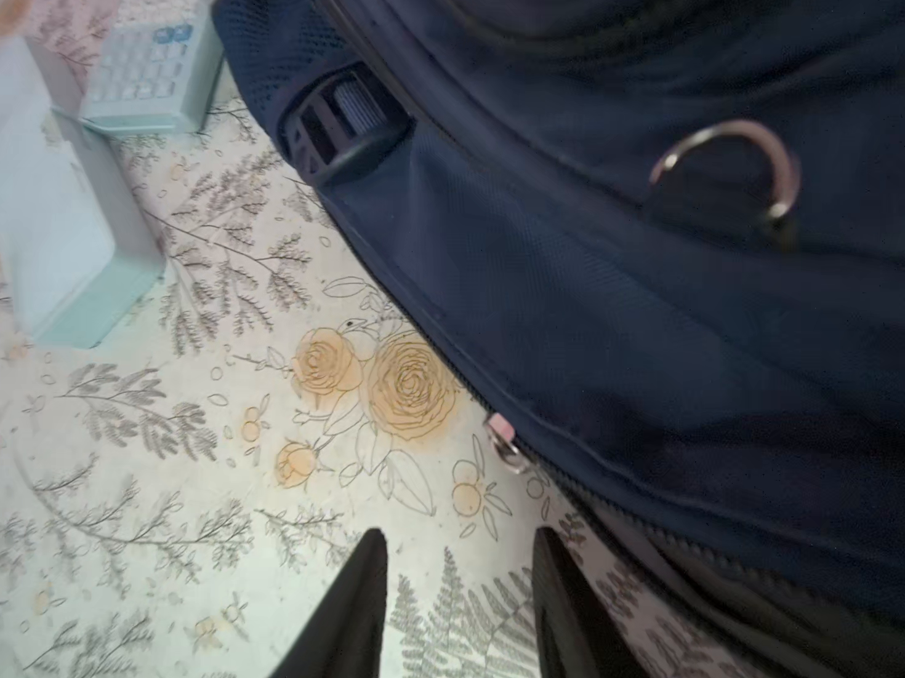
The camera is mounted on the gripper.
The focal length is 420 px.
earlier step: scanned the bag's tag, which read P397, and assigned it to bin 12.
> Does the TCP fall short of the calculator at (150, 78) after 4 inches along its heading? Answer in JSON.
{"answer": true}
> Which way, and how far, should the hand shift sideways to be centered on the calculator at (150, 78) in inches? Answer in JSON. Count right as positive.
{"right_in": -6.3}
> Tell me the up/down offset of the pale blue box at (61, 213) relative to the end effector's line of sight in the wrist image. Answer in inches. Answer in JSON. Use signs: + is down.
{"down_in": -1.5}
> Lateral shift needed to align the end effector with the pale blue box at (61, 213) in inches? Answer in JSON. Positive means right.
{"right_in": -7.6}
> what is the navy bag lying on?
the navy bag is lying on a surface with a floral and leafy print.
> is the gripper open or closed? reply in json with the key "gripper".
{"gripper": "open"}
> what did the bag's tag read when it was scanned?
it read P397
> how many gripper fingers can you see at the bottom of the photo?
there are two gripper fingers in view.
